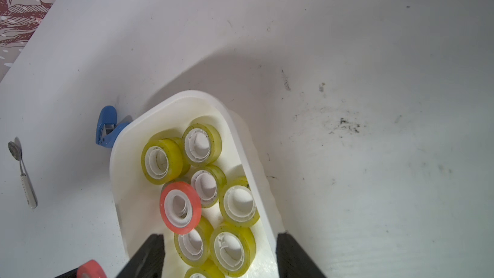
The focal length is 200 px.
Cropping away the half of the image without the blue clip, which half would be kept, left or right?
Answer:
Left
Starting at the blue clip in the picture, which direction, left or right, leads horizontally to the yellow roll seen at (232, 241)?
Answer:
Right
